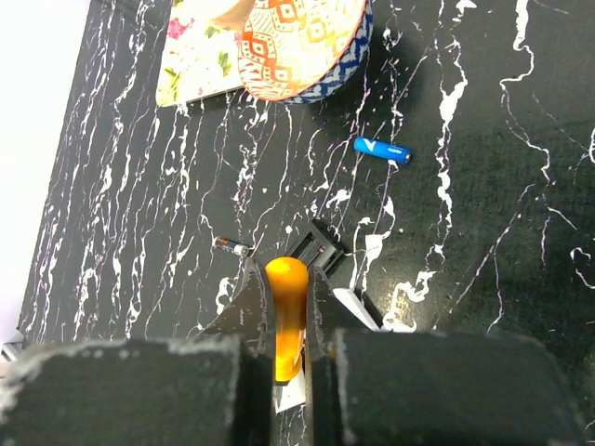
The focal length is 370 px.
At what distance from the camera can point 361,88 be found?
0.286m

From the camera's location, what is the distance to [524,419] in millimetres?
33

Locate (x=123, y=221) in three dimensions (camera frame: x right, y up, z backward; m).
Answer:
(-0.238, 0.007, -0.484)

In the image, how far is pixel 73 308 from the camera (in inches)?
21.14

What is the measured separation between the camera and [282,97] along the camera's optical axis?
10.15 inches

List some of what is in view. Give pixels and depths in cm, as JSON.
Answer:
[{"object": "small dark battery", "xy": [231, 246], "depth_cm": 34.0}, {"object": "black open battery holder", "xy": [316, 248], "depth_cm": 27.9}, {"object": "orange screwdriver handle", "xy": [286, 316], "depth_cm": 13.4}, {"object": "blue battery", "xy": [381, 150], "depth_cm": 25.6}]

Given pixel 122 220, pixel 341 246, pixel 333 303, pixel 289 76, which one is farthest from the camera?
pixel 122 220

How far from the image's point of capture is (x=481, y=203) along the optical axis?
22.1cm

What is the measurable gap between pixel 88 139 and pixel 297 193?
46.9 centimetres

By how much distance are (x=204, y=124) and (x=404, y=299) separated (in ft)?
0.959

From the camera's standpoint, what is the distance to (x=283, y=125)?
332 mm

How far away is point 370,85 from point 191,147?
22.2 cm

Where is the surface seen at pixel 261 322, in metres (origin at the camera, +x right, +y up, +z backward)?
(-0.010, -0.024, -0.092)

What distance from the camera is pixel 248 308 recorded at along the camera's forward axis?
10.0 cm

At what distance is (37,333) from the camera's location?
60.7 centimetres

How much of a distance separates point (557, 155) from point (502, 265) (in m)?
0.068

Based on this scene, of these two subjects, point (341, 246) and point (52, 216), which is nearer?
point (341, 246)

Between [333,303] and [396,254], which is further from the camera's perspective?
[396,254]
